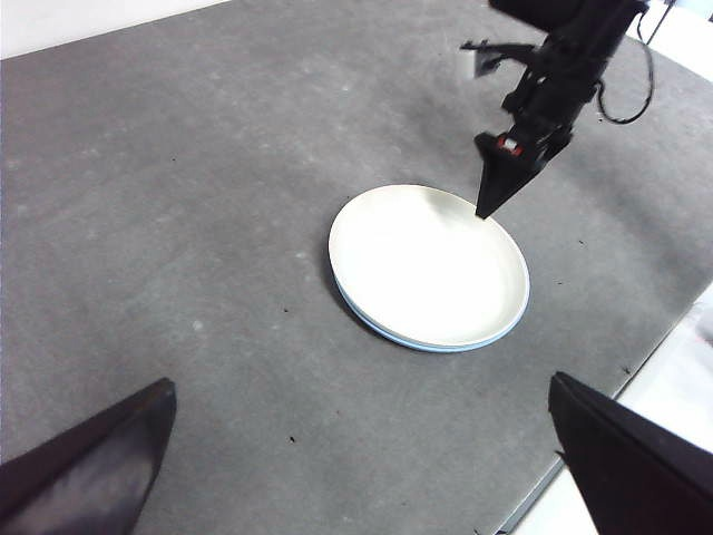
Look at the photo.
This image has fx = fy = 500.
From the lens, the spot at pixel 78,79 is about 0.646 m away.
Seen from the camera, the spot at pixel 257,320 lies at a depth of 0.469 m.
As far as I can tell, the spot at pixel 511,344 is 0.492 m from the camera.
As far as I can tell, the spot at pixel 187,79 is 0.675 m from the camera.
